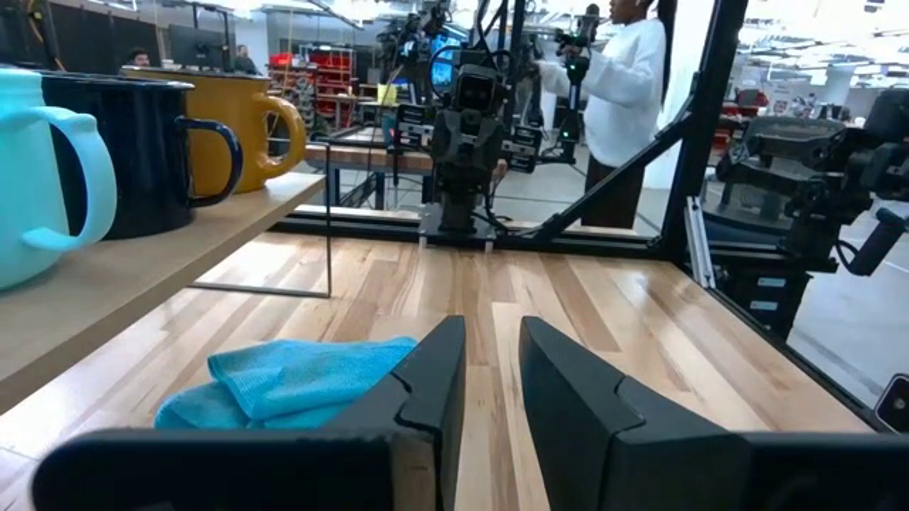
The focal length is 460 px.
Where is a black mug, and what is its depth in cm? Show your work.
Location: (137, 105)
Endpoints: (122, 76), (187, 223)
Apparent size = √((187 − 122)² + (223 − 76)²) = 161 px
Real size ≈ 9.3 cm
Distance = focal length × real size / apparent size = 460 × 9.3 / 161 = 26.6 cm
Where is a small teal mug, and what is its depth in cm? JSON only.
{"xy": [33, 210], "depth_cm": 19.1}
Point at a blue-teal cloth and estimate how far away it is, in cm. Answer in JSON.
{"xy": [289, 382], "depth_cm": 32.2}
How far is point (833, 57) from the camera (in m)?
3.967
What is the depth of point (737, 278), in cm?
79.1
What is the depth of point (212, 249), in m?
0.271
